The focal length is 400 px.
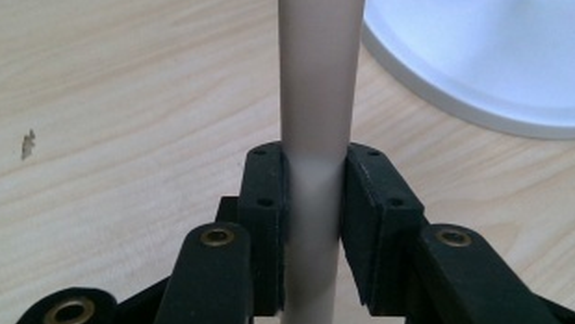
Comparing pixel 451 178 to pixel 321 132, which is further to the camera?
pixel 451 178

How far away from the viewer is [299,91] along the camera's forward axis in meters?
0.086

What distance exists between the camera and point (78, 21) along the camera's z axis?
22.7 centimetres

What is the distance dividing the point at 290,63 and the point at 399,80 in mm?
151

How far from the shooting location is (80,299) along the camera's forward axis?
6.2cm

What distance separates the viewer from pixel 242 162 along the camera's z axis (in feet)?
0.638

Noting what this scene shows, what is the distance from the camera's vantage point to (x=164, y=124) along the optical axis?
20.1 cm

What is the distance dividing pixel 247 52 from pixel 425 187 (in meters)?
0.119

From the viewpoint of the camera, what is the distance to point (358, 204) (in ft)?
0.293

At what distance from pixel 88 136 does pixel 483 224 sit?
19.4 centimetres

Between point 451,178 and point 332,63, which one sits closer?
point 332,63

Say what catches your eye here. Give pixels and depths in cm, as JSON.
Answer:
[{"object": "pale round handle", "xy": [316, 95], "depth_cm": 8.6}]

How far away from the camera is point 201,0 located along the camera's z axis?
24.0 cm

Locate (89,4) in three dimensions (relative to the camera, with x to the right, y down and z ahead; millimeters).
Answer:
(-114, -91, 233)

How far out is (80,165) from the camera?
189 mm

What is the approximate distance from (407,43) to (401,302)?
0.565 feet

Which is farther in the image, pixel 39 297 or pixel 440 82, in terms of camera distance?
pixel 440 82

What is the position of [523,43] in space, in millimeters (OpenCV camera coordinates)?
(132, -66, 227)
